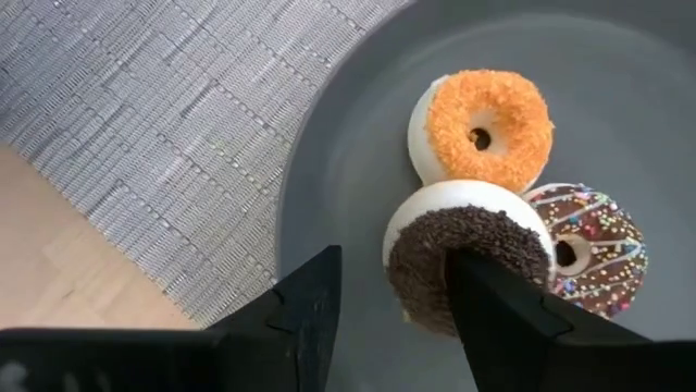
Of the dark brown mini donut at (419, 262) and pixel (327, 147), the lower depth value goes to the dark brown mini donut at (419, 262).
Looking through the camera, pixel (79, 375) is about four centimetres away.
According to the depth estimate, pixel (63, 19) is fifteen centimetres from the camera.
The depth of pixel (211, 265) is fourteen centimetres.
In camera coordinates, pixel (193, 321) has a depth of fourteen centimetres.
